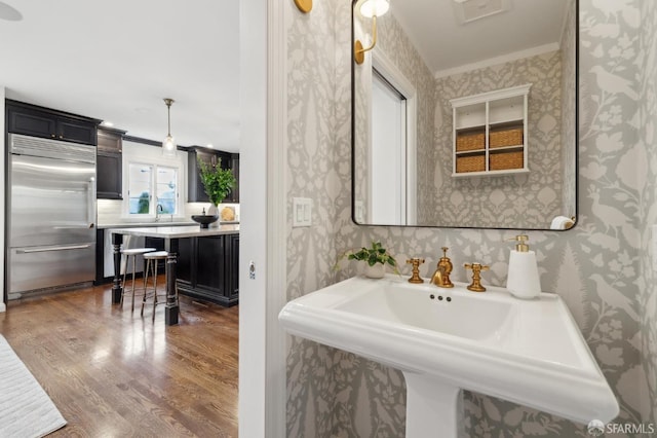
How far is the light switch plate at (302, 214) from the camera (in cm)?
115.0
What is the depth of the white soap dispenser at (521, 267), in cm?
93.2
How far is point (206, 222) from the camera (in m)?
3.74
